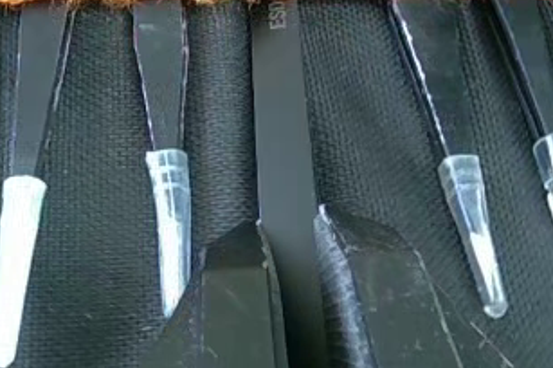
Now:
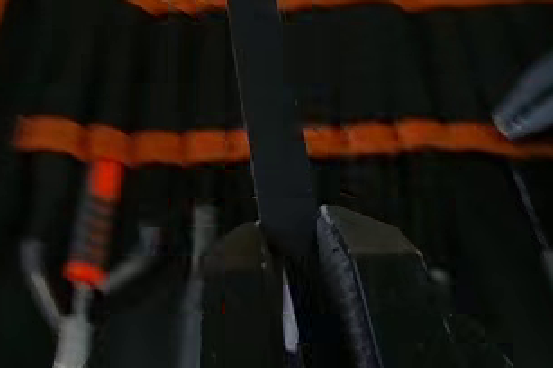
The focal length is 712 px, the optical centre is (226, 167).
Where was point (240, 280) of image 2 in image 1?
on the gripper
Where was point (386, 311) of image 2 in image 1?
on the gripper
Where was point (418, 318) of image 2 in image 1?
on the gripper
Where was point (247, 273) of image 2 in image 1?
on the gripper
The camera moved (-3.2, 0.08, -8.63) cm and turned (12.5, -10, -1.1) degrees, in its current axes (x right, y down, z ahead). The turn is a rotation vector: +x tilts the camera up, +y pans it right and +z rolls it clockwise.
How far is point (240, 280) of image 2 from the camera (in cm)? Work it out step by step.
In image 1: it moves with the camera, so can't triangulate
Estimated depth ≈ 7.3 cm
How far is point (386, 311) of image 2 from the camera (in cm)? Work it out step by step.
In image 1: it moves with the camera, so can't triangulate
Estimated depth ≈ 6.8 cm
